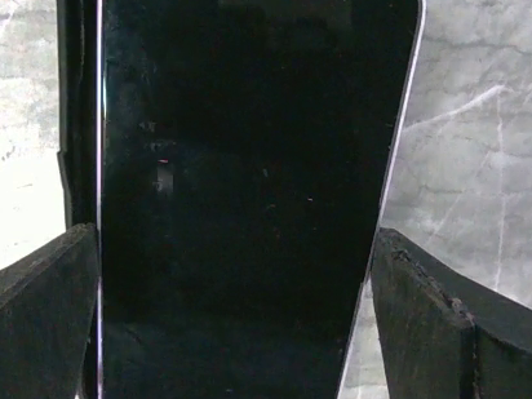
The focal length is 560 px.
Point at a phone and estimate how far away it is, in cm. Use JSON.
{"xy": [252, 159], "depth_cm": 14.1}
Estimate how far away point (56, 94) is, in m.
0.155
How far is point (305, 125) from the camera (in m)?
0.138
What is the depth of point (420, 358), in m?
0.103
